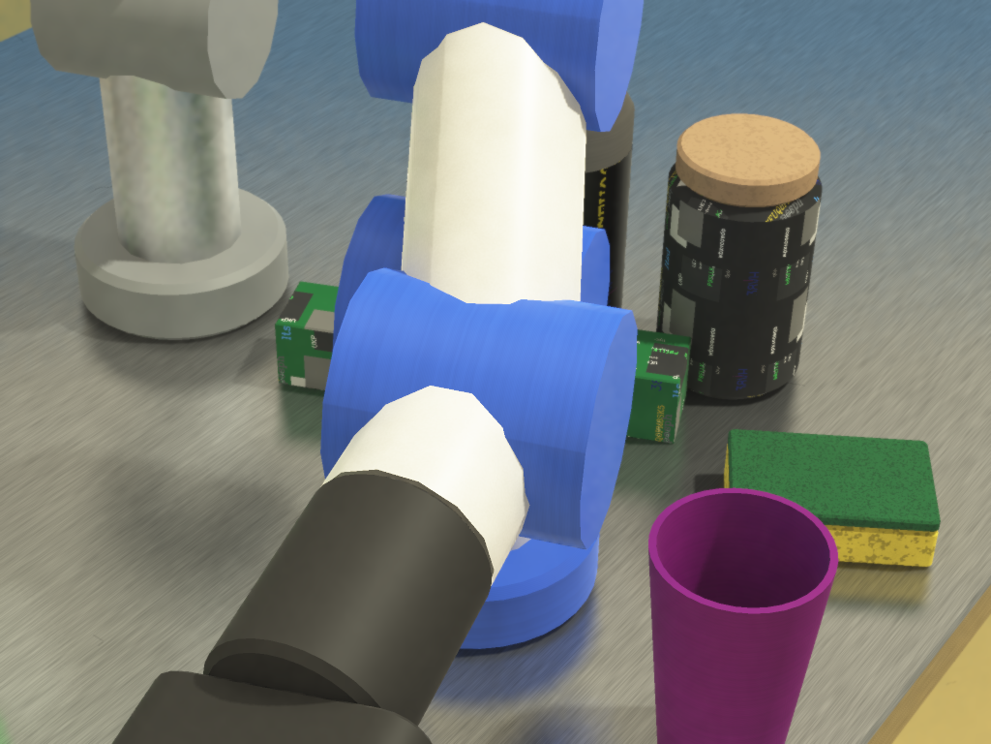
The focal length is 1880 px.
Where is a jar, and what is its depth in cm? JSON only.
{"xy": [739, 251], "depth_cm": 89.8}
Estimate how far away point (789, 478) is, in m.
0.862
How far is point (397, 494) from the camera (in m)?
0.598
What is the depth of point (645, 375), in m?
0.909
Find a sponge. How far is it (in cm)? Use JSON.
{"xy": [847, 489], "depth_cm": 85.6}
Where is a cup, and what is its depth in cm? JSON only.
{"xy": [730, 648], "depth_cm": 68.5}
